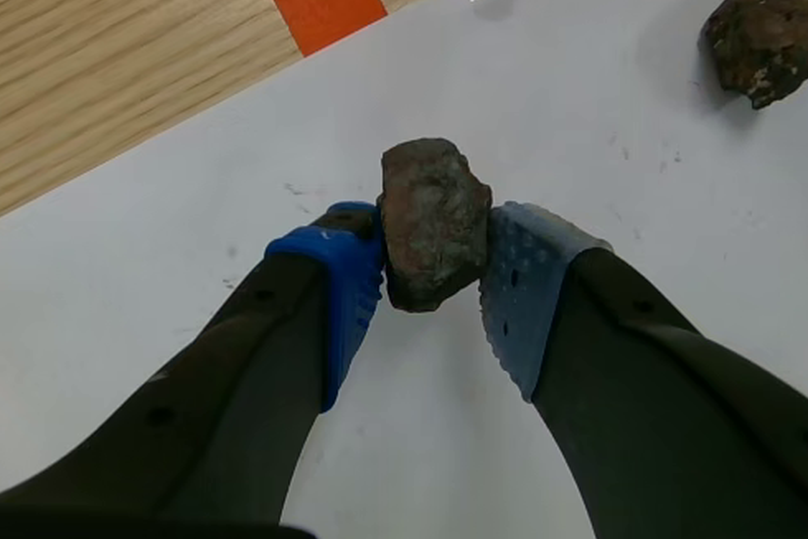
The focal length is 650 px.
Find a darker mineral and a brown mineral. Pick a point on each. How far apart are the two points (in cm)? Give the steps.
Darker mineral: pixel (770, 33), depth: about 12.5 cm
Brown mineral: pixel (436, 221), depth: about 12.4 cm
Gap across the image: about 7.5 cm
Depth gap = 12.5 - 12.4 = 0.1 cm
Straight-line distance = sqrt(gap across the image^2 + depth gap^2) = sqrt(7.5^2 + 0.1^2) = 7.5 cm
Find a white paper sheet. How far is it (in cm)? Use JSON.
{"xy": [602, 98], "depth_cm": 13.9}
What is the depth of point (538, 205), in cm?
13.9
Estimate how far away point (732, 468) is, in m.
0.073
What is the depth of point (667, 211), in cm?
14.3
